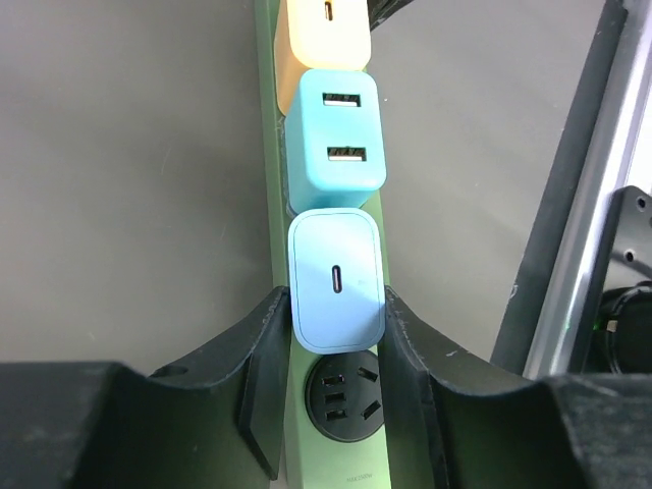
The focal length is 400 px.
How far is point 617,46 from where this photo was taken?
30.8 cm

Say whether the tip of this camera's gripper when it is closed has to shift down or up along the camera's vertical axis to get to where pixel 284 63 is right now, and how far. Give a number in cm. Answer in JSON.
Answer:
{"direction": "up", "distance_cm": 8.1}

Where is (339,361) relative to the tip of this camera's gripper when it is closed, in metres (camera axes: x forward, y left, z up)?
(0.010, -0.002, -0.027)

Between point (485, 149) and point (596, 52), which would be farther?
point (596, 52)

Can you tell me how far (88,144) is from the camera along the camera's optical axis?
0.17m

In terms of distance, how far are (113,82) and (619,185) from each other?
1.010ft

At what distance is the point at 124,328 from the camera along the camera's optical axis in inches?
6.44

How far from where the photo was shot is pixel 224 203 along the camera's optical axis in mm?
185

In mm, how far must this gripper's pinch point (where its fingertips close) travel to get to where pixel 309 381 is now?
36

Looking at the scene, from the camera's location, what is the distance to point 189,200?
180 mm

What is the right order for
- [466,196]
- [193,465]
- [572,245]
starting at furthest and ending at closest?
[572,245] → [466,196] → [193,465]

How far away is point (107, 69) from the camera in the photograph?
17.7 cm

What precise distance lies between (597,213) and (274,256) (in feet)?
0.70

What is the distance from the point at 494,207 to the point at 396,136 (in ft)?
0.24

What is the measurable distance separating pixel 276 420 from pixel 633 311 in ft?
0.70

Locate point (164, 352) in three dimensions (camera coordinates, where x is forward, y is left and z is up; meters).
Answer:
(0.167, 0.070, -0.046)

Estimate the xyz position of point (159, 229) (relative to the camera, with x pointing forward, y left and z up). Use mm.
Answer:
(174, 75, 7)

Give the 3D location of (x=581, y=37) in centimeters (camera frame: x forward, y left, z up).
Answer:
(28.0, -17.8, 14.8)

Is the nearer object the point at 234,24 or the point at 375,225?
the point at 375,225

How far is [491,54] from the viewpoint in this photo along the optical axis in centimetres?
25.1

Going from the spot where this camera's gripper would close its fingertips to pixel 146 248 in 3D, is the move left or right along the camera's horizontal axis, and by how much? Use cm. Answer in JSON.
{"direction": "left", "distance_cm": 8.1}

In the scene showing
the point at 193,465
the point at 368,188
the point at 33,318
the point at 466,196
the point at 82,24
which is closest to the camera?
the point at 193,465

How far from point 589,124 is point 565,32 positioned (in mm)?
67

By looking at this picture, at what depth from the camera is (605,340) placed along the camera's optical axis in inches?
8.88

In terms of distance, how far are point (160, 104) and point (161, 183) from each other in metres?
0.04

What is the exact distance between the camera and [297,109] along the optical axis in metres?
0.12

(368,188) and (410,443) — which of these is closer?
(410,443)
